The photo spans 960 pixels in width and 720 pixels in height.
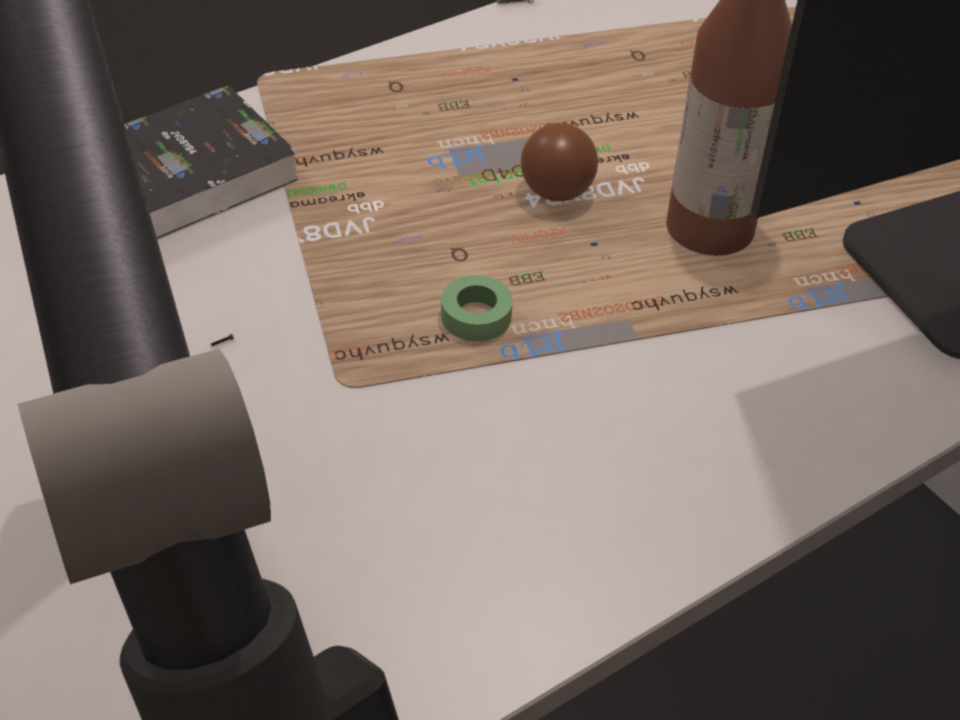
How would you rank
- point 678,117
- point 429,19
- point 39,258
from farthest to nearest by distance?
point 429,19, point 678,117, point 39,258

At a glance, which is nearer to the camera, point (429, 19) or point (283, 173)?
point (283, 173)

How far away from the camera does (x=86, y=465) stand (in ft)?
1.47

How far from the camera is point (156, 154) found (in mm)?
1198

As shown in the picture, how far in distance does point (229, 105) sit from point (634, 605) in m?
0.60

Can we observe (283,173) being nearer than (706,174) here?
No

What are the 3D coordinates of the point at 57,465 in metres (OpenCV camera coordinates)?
(-0.135, 0.034, 0.447)

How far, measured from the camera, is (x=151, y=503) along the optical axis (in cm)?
45.5

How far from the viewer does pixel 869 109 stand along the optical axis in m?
0.96

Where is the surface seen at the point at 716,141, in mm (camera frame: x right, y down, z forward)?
(184, -170, 1094)

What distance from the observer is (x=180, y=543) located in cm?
47.2

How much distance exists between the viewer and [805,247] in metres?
1.19

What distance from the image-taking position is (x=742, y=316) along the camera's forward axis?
112.6cm

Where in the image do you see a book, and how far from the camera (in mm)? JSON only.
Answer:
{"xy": [206, 158], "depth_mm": 1196}

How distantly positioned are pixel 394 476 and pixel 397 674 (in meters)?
0.16

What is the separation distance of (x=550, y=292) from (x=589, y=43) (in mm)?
363

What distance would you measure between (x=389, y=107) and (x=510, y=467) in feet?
1.45

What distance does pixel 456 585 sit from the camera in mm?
940
